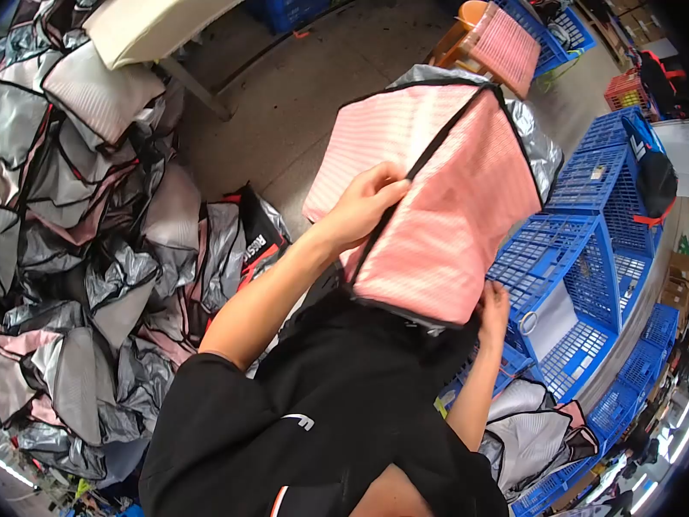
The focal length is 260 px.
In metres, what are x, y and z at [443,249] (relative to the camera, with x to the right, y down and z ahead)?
(0.139, -0.013, 0.350)

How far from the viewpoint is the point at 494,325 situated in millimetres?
452

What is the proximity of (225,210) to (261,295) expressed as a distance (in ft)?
2.56

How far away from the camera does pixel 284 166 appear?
3.450ft

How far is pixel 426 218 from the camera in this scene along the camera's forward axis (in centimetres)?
33.0

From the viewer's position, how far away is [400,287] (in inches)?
13.94

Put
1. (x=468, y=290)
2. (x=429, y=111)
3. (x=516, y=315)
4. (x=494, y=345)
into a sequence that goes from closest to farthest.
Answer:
(x=429, y=111), (x=468, y=290), (x=494, y=345), (x=516, y=315)

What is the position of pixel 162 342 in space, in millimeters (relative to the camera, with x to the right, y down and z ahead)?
(-711, 335, 818)

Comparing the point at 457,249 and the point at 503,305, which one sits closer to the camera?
the point at 457,249

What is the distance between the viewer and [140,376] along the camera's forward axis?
73.0 cm

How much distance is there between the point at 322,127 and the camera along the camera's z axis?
1035 millimetres

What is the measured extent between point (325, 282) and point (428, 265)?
8.42 inches

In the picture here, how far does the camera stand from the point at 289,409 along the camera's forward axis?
0.23 metres

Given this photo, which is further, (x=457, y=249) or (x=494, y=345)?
(x=494, y=345)

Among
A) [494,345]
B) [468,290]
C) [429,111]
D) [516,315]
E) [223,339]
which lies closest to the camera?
[223,339]

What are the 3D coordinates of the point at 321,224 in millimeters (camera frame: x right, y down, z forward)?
(-29, -42, 329)

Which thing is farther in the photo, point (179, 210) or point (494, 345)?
point (179, 210)

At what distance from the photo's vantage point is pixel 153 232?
694 mm

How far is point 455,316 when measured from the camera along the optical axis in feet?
1.28

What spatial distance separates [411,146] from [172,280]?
86.8 cm

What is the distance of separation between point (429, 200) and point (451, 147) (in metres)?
0.08

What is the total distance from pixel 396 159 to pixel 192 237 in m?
0.76

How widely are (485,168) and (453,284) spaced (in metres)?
0.18
